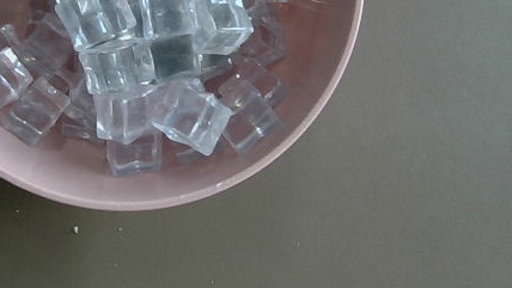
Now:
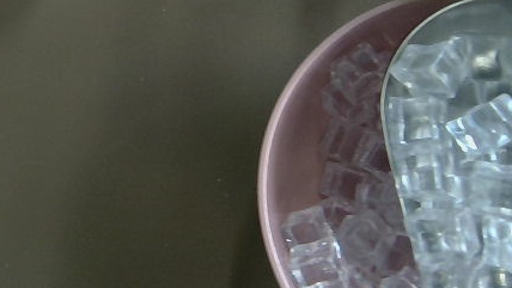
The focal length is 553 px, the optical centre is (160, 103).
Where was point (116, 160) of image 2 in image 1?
out of view
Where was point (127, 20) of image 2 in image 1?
out of view
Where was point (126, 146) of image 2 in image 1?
out of view
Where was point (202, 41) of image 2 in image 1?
out of view
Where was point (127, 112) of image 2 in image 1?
out of view
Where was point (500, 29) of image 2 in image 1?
out of view
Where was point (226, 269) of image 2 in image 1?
out of view
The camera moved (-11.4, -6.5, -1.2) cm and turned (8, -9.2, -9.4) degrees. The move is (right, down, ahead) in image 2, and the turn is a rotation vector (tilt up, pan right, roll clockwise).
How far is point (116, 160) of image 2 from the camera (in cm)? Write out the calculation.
Same point in image 1: out of view, so can't triangulate
Estimated depth ≈ 36.5 cm
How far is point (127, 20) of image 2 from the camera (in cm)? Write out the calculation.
Same point in image 1: out of view, so can't triangulate
Estimated depth ≈ 38.4 cm
